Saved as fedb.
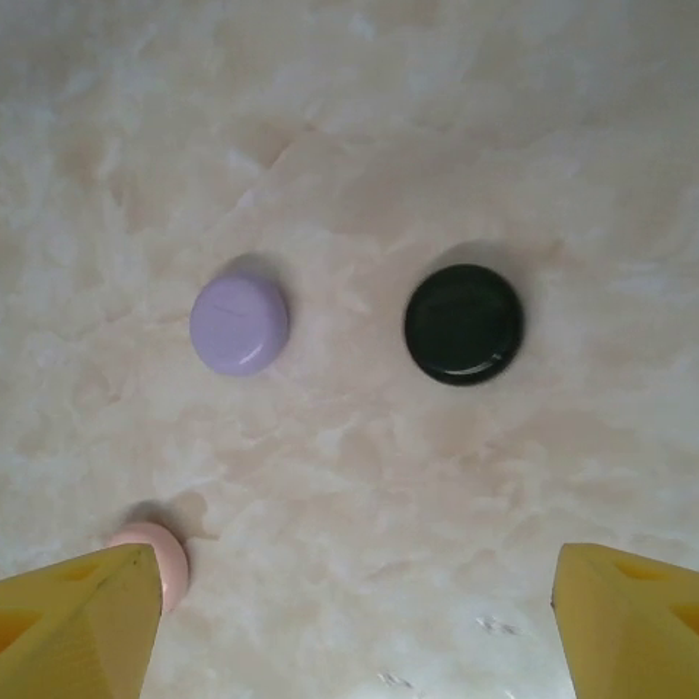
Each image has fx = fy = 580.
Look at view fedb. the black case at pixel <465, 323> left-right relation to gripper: Right.
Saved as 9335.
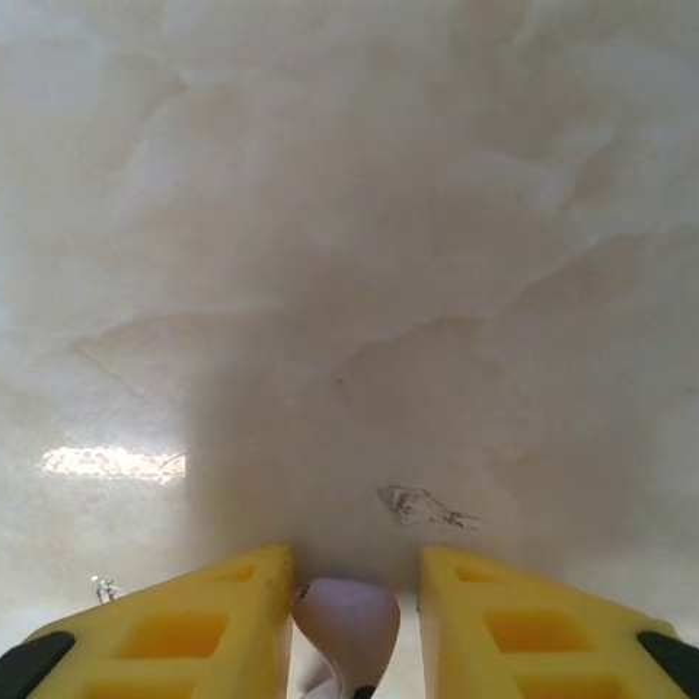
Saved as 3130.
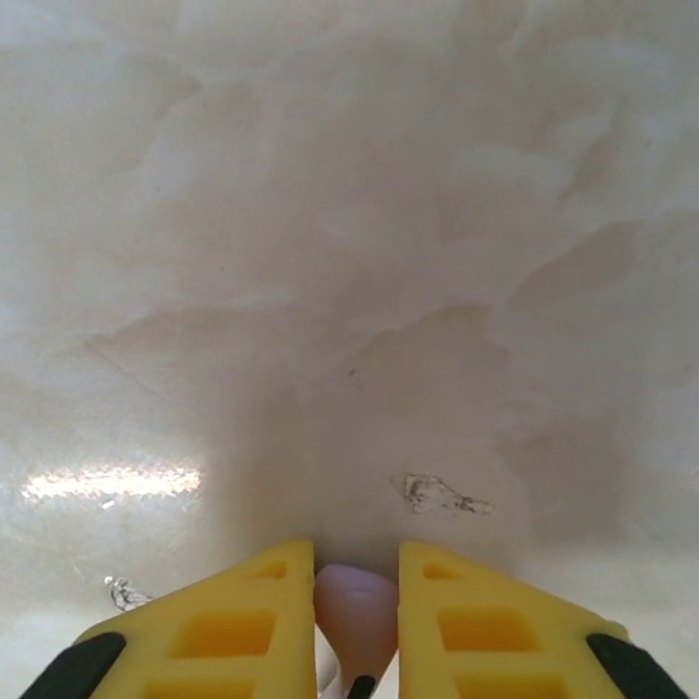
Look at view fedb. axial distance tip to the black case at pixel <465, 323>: 14.0 cm.
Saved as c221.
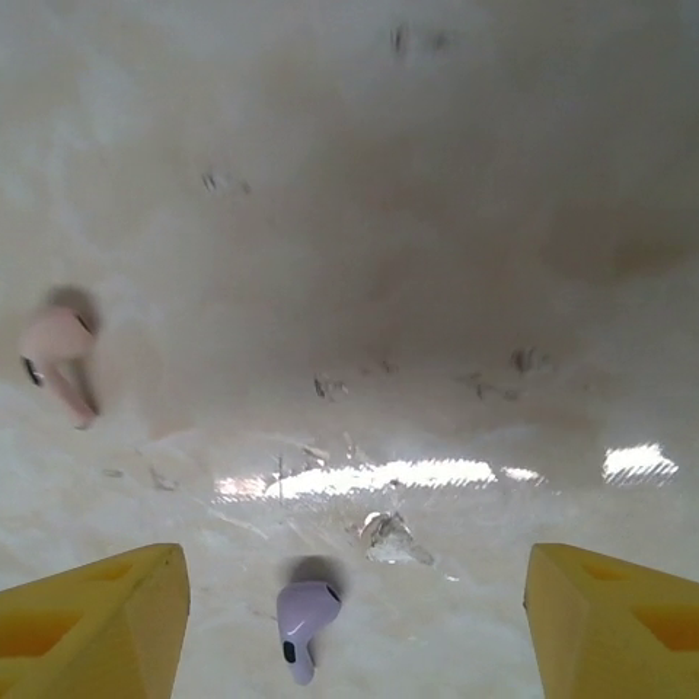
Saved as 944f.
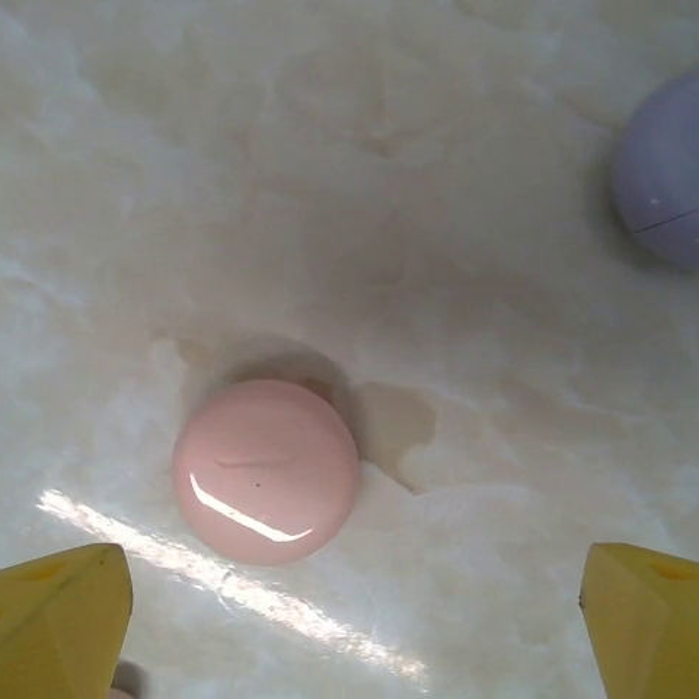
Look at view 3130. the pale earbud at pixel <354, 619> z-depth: 8.9 cm.
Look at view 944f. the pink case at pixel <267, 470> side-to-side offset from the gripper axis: 2.3 cm to the left.
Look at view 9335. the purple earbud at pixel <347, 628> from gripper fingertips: 1.0 cm.
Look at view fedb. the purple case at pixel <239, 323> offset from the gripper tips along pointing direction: 17.3 cm.
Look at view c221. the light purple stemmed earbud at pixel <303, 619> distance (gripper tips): 5.8 cm.
